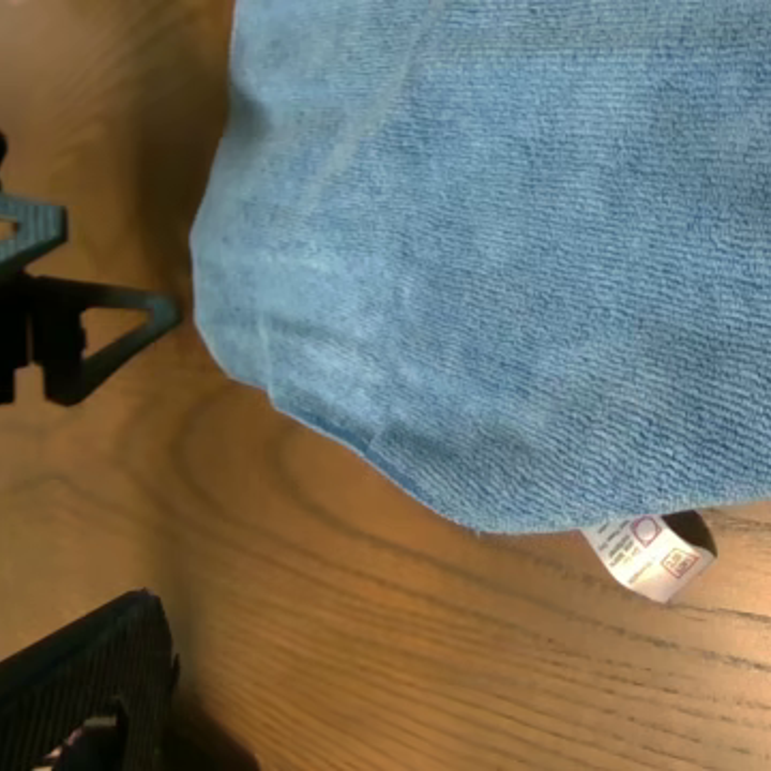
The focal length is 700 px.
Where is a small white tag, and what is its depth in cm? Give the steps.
Pixel: (652, 560)
Endpoints: (605, 524), (688, 582)
Span in the image = sqrt((688 - 605)^2 + (582 - 524)^2) = 101 px
Real span: about 2.4 cm
Depth = focal length * real span / span in the image = 700 * 2.4 / 101 = 16.6 cm
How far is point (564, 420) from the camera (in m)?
0.191
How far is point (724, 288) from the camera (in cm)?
16.4
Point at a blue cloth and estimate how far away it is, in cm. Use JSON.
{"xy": [547, 234], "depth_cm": 20.0}
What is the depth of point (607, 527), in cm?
18.2
